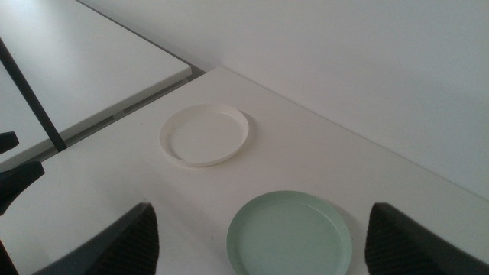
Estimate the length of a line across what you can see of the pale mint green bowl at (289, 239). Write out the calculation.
True size ≈ 18.2 cm
Opposite edges: (228, 232), (348, 232)
Size in pixels = 348 - 228 = 120 px
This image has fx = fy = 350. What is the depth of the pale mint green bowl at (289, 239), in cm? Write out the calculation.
Distance from the camera = focal length · true size / size in pixels = 350 · 18.2 / 120 = 53.1 cm
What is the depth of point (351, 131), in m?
0.69
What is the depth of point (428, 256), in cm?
8.3
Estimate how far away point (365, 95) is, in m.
0.62
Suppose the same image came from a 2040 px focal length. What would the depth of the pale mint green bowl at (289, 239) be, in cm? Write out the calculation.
Distance from the camera = focal length · true size / size in pixels = 2040 · 18.2 / 120 = 309.4 cm
